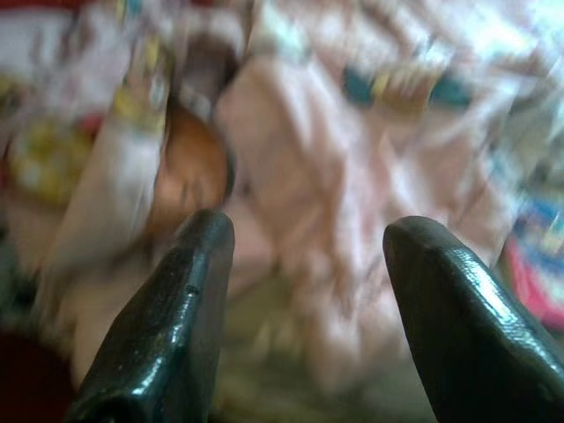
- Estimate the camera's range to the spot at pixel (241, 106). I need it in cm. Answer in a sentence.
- From the lens, the spot at pixel (241, 106) is about 28.2 centimetres away.
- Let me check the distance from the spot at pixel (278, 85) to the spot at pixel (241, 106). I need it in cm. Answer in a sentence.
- The spot at pixel (241, 106) lies at a distance from the spot at pixel (278, 85) of about 3.5 centimetres.
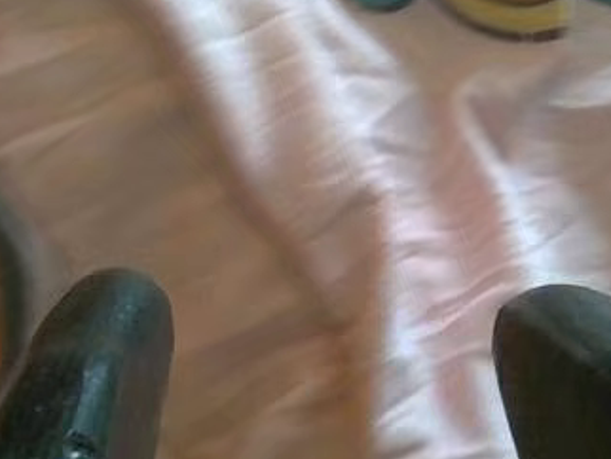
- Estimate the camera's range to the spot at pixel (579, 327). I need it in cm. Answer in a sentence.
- From the lens, the spot at pixel (579, 327) is about 8.1 centimetres away.
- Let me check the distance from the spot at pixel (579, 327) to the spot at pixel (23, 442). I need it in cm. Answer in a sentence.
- The spot at pixel (23, 442) lies at a distance from the spot at pixel (579, 327) of about 5.6 centimetres.
